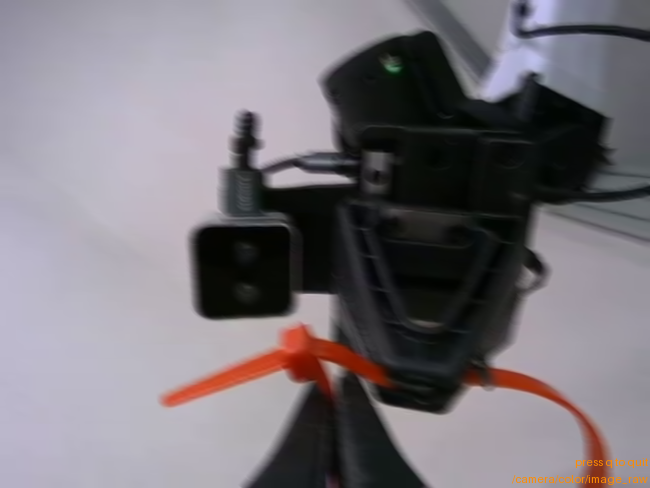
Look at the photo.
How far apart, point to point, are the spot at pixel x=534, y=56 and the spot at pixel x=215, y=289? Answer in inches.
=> approx. 9.0 inches
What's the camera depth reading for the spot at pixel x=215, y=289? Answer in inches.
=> approx. 6.4 inches
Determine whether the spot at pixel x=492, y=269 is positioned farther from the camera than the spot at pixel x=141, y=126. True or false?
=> false
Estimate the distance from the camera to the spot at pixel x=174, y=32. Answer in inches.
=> approx. 30.3 inches
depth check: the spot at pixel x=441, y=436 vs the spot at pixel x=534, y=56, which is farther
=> the spot at pixel x=441, y=436
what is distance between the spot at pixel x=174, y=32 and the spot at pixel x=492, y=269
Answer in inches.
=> approx. 33.8 inches
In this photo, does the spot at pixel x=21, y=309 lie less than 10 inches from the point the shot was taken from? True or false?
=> false
